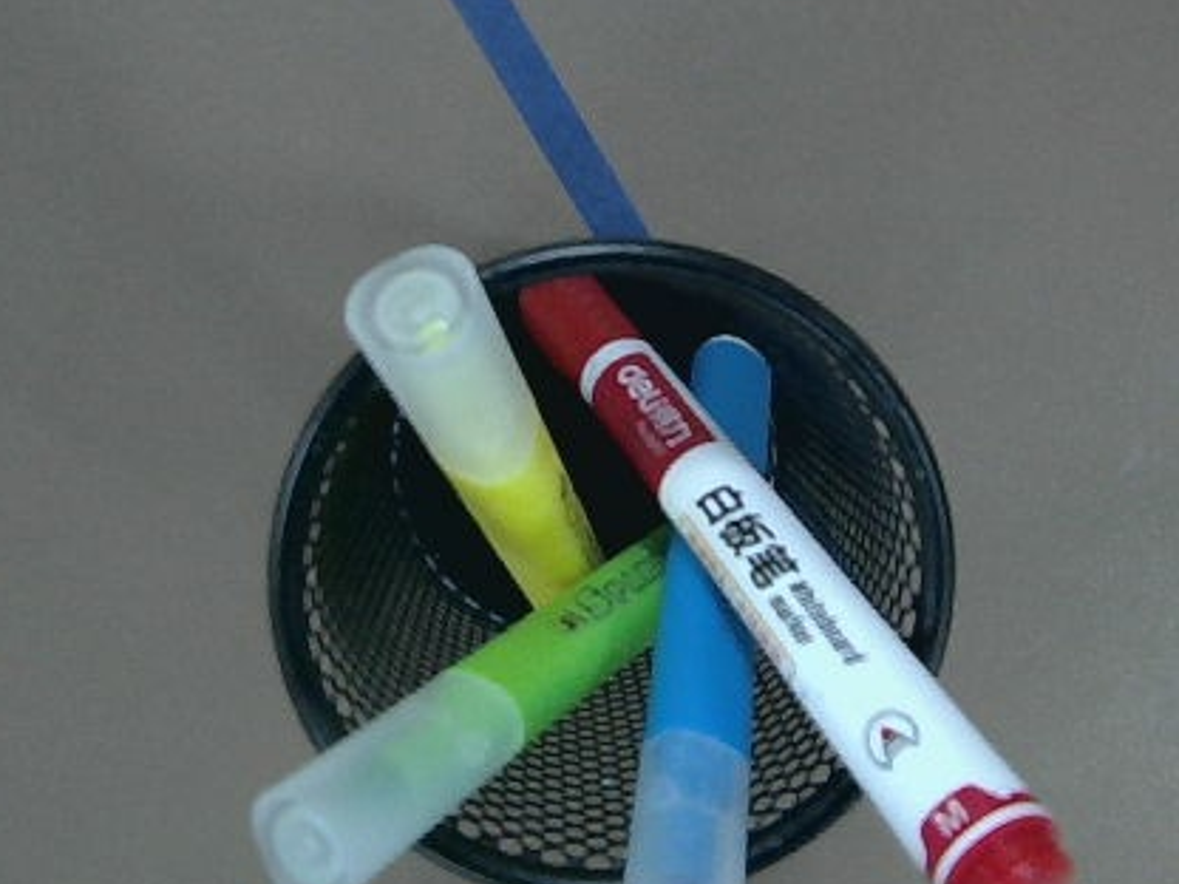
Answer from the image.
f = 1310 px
**Question:** How far should the jaws open to grab the light green pen at (335,820)?
**Answer:** 14 mm.

**Question:** What's the depth of the yellow pen at (423,324) in this frame?
**Answer:** 147 mm.

